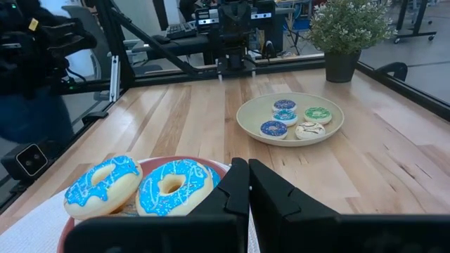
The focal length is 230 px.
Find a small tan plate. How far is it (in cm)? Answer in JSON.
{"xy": [254, 114], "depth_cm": 48.3}
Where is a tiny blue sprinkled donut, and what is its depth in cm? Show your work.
Position in the image: (274, 128)
Edge pixels: (260, 130), (287, 130)
Apparent span = 287 − 260 = 27 px
Physical span ≈ 4.7 cm
Distance from the camera = focal length × physical span / apparent span = 230 × 4.7 / 27 = 40.0 cm
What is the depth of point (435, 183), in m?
0.290
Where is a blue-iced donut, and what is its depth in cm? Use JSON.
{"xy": [105, 186], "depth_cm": 22.8}
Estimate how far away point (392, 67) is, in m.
0.590
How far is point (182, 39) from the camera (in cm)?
111.9
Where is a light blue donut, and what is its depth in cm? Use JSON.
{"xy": [81, 190], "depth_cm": 23.0}
